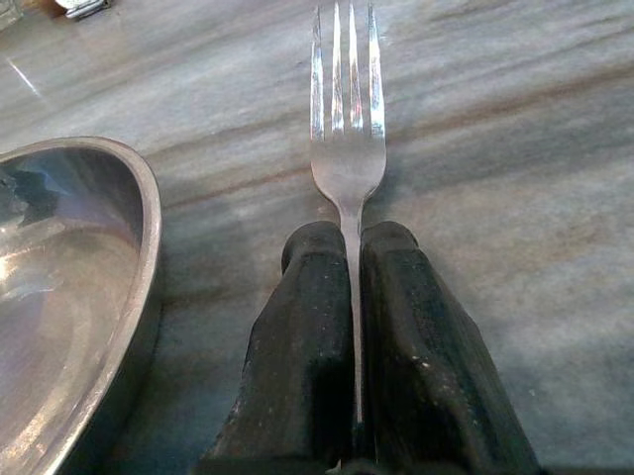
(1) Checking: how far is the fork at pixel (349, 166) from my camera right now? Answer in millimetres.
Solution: Approx. 135 millimeters
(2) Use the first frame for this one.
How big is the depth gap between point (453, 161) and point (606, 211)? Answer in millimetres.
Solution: Approx. 26 millimeters
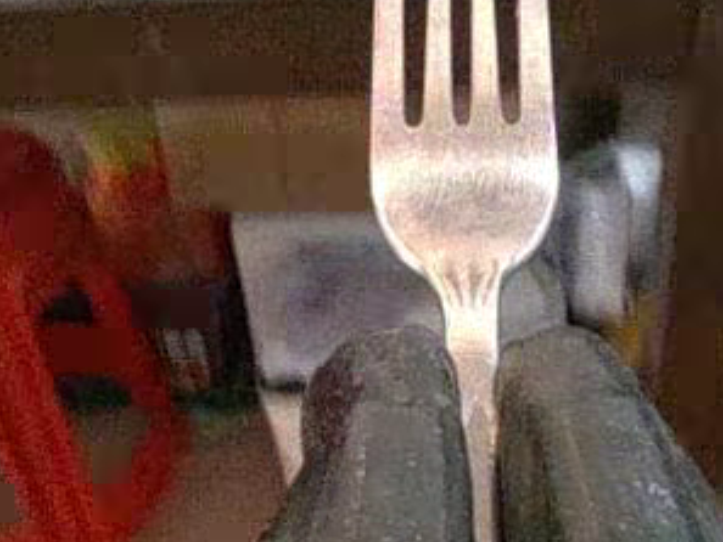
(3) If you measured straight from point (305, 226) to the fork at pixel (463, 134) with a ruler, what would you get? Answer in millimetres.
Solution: Approx. 1065 millimeters
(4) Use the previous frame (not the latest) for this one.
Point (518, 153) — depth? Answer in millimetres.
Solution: Approx. 121 millimeters
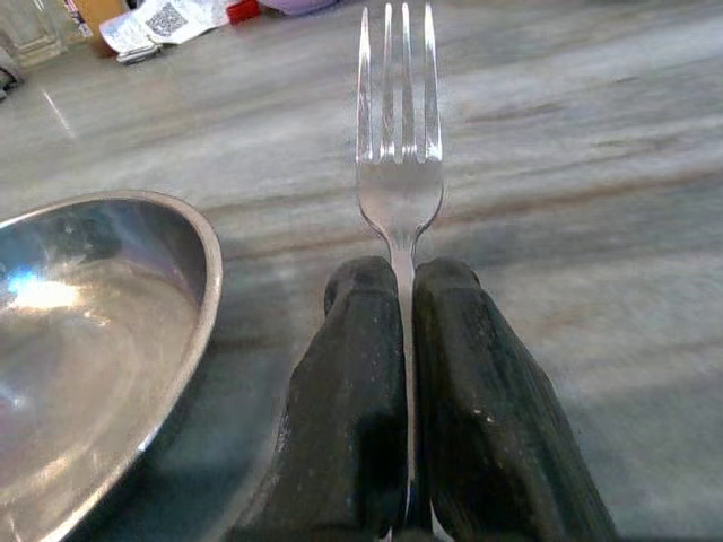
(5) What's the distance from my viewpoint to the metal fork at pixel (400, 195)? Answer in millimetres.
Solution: Approx. 129 millimeters
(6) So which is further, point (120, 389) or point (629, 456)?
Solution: Point (120, 389)
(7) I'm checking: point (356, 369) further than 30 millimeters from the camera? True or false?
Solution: True
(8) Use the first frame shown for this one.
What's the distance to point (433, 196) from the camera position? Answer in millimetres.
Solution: Approx. 120 millimeters
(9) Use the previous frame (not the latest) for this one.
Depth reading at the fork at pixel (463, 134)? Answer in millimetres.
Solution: Approx. 124 millimeters
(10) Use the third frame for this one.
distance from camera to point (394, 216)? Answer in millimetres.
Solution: Approx. 126 millimeters
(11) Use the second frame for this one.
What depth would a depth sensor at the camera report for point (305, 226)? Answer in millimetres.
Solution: Approx. 1185 millimeters
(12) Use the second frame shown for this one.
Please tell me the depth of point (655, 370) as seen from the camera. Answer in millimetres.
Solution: Approx. 737 millimeters
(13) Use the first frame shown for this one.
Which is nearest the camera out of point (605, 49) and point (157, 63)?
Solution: Point (605, 49)
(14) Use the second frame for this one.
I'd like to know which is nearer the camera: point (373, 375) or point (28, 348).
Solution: Point (373, 375)
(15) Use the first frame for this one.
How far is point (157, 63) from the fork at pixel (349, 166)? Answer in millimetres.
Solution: Approx. 209 millimeters
